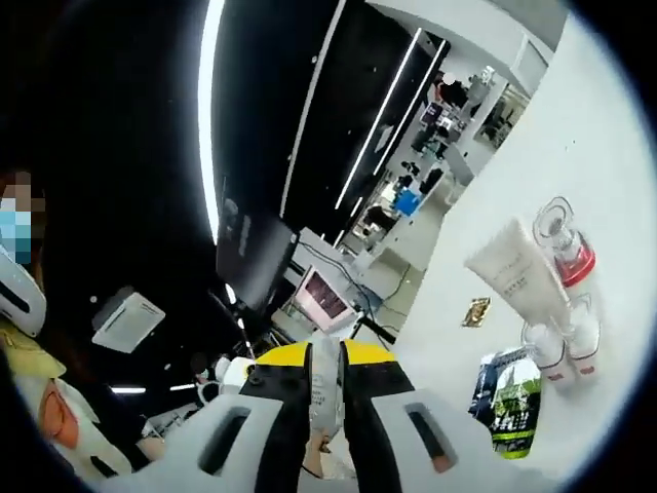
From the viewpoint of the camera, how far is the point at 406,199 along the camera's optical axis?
277.6 cm

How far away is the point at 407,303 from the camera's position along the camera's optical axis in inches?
111.92

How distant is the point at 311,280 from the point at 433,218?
7.539ft

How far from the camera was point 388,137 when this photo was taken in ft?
16.991

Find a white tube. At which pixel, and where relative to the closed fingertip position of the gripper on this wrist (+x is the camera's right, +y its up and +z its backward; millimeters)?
(510, 269), offset (130, 38, 8)

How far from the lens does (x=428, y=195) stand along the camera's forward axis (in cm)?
233.3

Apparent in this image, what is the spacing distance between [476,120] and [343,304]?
2.651 metres

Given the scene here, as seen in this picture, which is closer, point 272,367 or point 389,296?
point 272,367

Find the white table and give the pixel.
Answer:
(590, 134)

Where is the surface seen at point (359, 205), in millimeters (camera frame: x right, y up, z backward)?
(901, 1088, -5607)

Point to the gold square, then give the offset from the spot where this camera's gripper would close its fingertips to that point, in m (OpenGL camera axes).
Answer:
(475, 311), offset (0.288, -0.073, -0.216)

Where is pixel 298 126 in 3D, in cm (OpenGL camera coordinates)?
(-38.9, 171.3, -273.8)

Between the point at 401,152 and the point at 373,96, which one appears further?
the point at 401,152

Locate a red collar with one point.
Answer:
(579, 270)

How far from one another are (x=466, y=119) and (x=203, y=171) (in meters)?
3.874

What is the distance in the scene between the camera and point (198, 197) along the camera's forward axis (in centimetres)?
226.0

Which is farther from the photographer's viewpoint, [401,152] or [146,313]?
[401,152]

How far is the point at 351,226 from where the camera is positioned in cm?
558.6

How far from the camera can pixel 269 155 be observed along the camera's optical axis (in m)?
2.803

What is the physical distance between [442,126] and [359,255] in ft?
10.074

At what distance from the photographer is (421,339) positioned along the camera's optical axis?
47.8 cm
